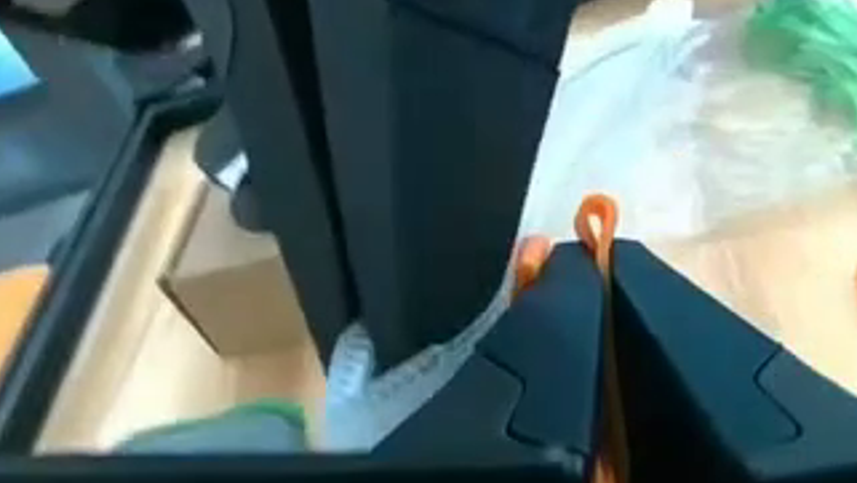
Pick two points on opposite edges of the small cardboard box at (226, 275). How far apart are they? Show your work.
Physical size ≈ 6.5 cm
Endpoints: (188, 231), (287, 346)
Size in the image = √((287 - 188)² + (346 - 231)²) = 152 px
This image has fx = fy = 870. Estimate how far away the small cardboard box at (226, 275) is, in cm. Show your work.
Distance from the camera = focal length · physical size / size in the image = 870 · 6.5 / 152 = 37.2 cm
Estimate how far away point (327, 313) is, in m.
0.082
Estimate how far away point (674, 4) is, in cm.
49.3
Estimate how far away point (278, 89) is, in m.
0.086
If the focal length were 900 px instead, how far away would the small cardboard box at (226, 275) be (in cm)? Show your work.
Distance from the camera = focal length · physical size / size in the image = 900 · 6.5 / 152 = 38.5 cm
